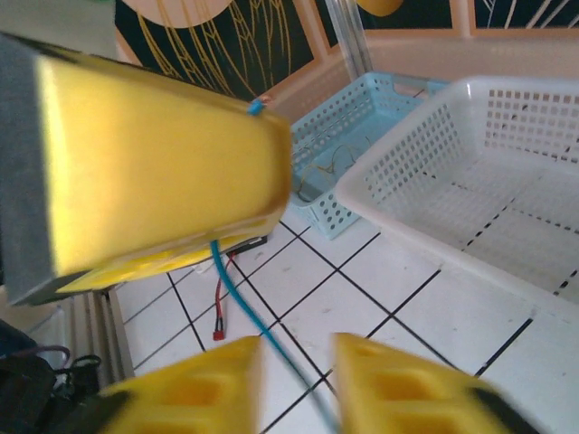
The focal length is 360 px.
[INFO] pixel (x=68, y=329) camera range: 62.0 centimetres
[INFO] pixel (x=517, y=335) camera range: 32.9 centimetres
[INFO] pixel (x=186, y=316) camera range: 52.5 centimetres
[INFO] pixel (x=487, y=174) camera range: 47.4 centimetres
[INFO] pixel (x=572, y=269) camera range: 34.7 centimetres
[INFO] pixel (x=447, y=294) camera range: 38.5 centimetres
